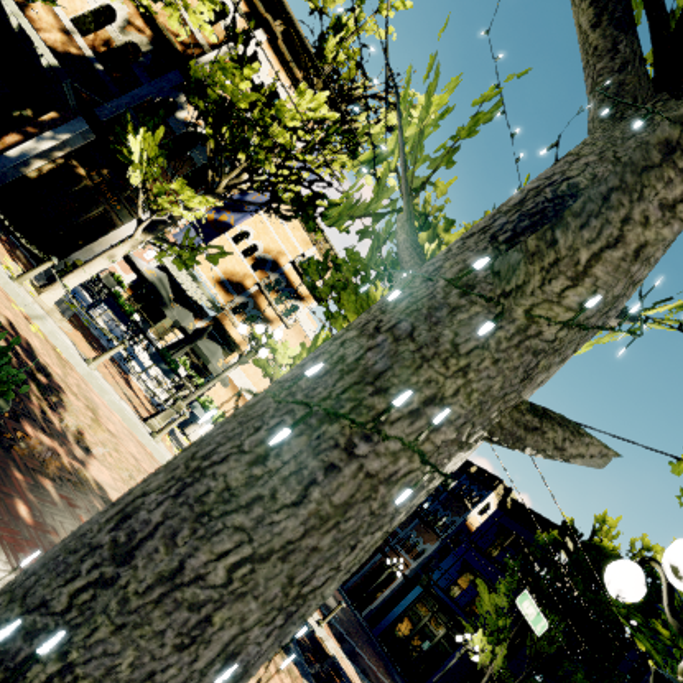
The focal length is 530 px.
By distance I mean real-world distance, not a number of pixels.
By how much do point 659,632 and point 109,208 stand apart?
15.5 m

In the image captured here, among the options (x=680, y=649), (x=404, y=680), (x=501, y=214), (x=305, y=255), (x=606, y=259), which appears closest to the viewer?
(x=606, y=259)

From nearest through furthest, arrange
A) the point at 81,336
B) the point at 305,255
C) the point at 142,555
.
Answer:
the point at 142,555, the point at 81,336, the point at 305,255

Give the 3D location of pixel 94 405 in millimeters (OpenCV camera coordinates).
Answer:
(-4370, 1162, 10144)

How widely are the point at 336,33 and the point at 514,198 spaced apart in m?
13.4

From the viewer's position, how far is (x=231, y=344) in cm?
3349

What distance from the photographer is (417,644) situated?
27.3m

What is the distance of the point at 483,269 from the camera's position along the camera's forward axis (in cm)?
84

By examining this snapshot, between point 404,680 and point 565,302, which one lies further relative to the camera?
point 404,680

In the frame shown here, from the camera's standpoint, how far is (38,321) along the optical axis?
10656 millimetres

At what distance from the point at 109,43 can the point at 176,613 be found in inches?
682

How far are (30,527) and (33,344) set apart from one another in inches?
211

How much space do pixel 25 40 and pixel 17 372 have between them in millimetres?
13727

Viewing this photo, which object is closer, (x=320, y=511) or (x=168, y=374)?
(x=320, y=511)

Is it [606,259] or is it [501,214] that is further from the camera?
[501,214]

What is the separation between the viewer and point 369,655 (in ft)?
68.8

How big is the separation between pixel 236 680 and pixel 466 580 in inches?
1258

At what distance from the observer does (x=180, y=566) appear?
2.14ft

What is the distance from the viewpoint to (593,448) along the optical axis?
2.63 ft

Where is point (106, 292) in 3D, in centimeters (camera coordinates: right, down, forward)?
(-648, -138, 1573)

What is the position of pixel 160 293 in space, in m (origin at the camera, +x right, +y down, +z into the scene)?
(-5.72, -1.54, 17.90)

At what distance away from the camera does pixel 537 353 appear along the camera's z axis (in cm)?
81

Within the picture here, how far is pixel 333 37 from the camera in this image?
494 inches
